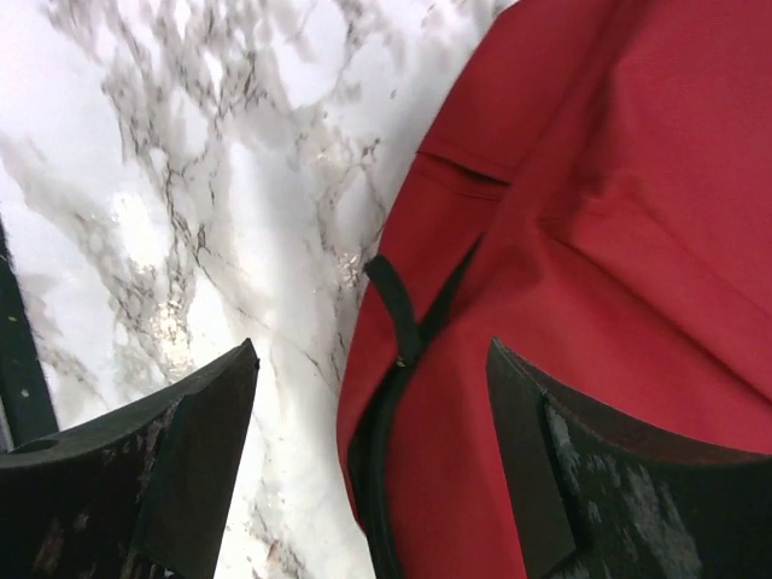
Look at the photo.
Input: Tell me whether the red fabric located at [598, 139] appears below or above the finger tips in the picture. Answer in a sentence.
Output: The red fabric located at [598, 139] appears above the finger tips in the picture.
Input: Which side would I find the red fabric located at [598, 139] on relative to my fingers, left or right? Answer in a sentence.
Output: In the photo, the red fabric located at [598, 139] is found to the right of the gripper.
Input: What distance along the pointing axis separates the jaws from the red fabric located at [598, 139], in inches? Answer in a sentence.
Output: The forward distance from the fingertips along the gripper's pointing direction to the red fabric located at [598, 139] is 3.7 in.
